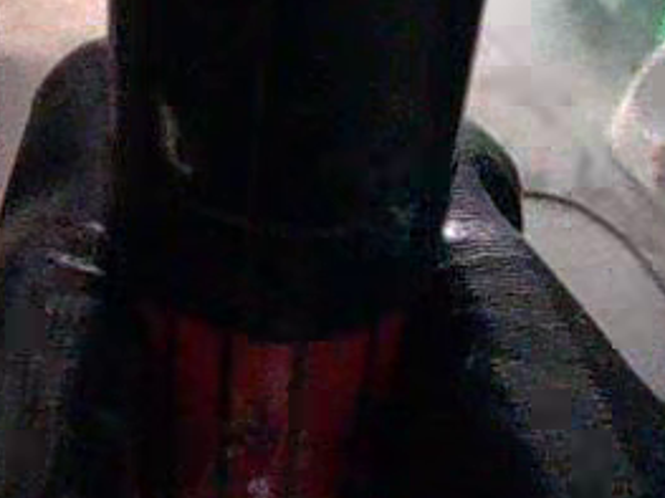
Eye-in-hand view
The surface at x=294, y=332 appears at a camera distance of 7cm.
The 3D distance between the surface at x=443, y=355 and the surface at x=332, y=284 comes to 1cm.
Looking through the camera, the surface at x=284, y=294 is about 7cm away.
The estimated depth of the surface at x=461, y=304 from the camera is 8cm.
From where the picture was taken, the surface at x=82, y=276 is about 7cm away.
